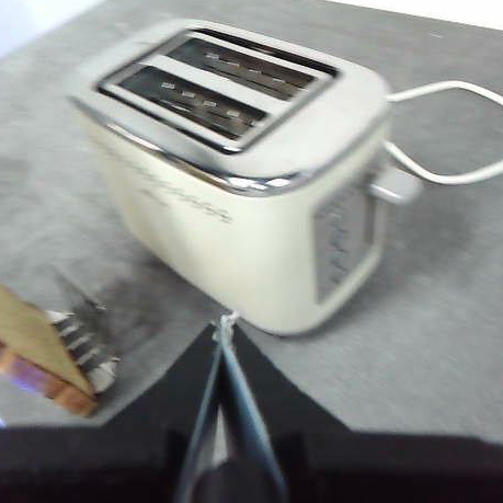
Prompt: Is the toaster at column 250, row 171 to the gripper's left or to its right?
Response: I'm going with right.

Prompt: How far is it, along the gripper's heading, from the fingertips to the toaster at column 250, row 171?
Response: 0.177 metres forward.

